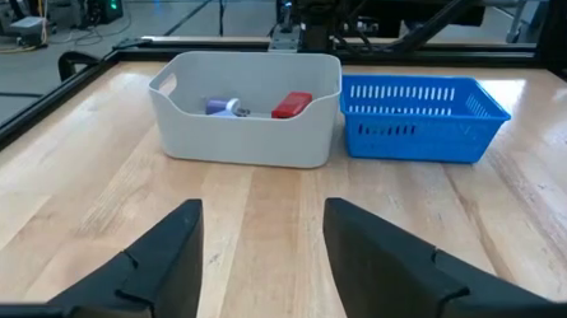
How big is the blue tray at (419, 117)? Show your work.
Actual span ≈ 14.0 cm
Edge pixels: (345, 116), (504, 120)
Span in the image = √((504 − 345)² + (120 − 116)²) = 159 px
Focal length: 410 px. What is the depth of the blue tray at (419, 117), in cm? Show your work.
Distance = focal length × actual span ÷ span in the image = 410 × 14.0 ÷ 159 = 36.1 cm
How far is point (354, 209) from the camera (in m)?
0.097
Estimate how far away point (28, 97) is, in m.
2.894
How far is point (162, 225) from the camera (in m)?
0.088
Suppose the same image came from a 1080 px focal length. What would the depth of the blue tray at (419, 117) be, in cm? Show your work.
Distance = focal length × actual span ÷ span in the image = 1080 × 14.0 ÷ 159 = 95.1 cm
